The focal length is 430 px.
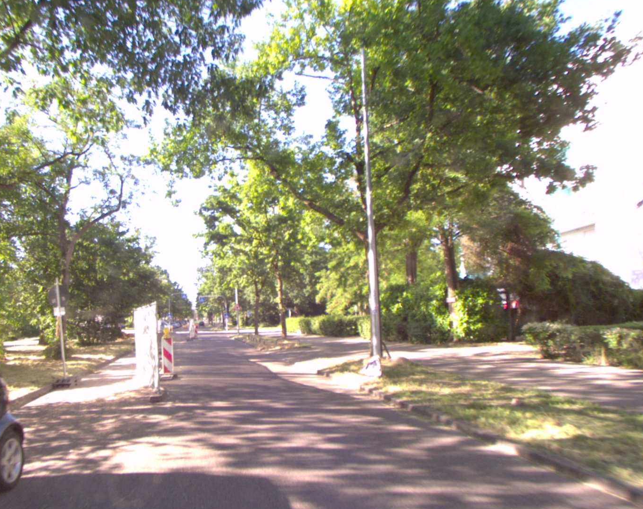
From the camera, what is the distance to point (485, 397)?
28.9ft

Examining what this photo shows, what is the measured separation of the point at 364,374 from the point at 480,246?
37.8 feet

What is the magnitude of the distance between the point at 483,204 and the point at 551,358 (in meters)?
5.48

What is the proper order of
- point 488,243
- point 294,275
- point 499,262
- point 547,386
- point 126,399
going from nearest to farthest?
point 126,399 → point 547,386 → point 499,262 → point 488,243 → point 294,275

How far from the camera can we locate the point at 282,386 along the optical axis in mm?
10777

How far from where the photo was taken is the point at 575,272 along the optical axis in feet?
57.1

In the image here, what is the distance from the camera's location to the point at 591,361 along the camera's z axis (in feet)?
42.4

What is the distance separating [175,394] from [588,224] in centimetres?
2960

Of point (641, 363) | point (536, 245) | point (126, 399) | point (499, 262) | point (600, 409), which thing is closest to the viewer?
point (600, 409)

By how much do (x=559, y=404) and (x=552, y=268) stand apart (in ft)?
39.9

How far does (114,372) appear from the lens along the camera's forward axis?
13704mm

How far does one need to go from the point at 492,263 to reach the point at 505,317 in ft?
8.64

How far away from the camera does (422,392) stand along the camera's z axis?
30.5 feet

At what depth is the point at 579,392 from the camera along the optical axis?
955 centimetres

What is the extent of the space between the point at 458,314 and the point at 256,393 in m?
11.6

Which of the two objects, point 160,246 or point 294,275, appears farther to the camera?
point 294,275

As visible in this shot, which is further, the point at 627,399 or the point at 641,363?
the point at 641,363

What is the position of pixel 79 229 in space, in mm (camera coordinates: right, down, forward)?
(-12983, -1535, 21318)

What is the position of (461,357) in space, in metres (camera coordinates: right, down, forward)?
(4.56, 3.58, 15.73)

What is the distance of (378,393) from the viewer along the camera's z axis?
9.30 m

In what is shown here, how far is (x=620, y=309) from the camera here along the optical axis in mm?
19681

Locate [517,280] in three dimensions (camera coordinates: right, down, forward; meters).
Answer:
(7.10, 1.15, 18.52)

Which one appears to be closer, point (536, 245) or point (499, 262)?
point (499, 262)
